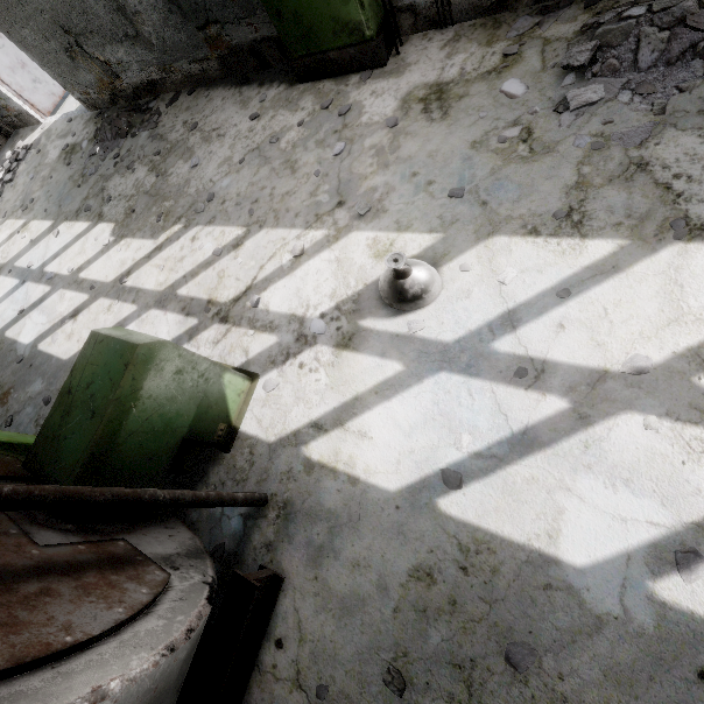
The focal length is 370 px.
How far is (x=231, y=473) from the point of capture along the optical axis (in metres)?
3.67

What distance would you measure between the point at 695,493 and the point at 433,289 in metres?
2.24

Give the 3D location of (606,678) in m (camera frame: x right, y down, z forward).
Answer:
(1.47, 1.89, 2.17)

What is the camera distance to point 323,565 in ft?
9.90

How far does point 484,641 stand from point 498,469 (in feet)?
3.60

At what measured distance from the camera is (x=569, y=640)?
229cm

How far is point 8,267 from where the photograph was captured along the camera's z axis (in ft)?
24.8

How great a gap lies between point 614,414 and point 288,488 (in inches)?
104

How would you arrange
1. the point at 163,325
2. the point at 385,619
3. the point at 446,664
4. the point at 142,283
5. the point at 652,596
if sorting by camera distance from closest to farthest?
the point at 652,596 < the point at 446,664 < the point at 385,619 < the point at 163,325 < the point at 142,283

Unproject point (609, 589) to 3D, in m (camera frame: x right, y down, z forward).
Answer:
(1.57, 1.45, 2.30)

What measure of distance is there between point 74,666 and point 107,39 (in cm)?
903

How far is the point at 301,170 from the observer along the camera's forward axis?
4.85 meters

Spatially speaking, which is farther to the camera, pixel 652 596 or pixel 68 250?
pixel 68 250

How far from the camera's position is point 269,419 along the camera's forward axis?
3.71m

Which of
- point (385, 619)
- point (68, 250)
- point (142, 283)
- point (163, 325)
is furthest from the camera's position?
point (68, 250)

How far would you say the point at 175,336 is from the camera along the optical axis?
4.72 meters

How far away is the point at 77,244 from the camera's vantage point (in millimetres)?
6675

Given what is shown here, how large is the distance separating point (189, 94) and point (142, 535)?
748 cm

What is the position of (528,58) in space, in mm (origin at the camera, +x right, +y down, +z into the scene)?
(1861, -3094, 3973)

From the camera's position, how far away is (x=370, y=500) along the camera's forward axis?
3047 millimetres

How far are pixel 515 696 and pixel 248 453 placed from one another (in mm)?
2686

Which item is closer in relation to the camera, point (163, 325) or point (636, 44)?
point (636, 44)

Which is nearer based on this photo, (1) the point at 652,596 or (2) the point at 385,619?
(1) the point at 652,596
